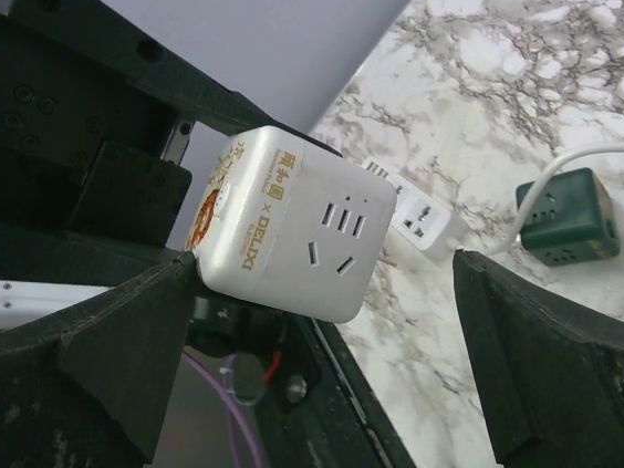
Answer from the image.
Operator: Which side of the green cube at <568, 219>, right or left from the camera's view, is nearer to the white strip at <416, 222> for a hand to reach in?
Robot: left
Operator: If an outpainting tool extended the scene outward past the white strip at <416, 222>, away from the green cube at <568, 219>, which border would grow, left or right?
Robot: left
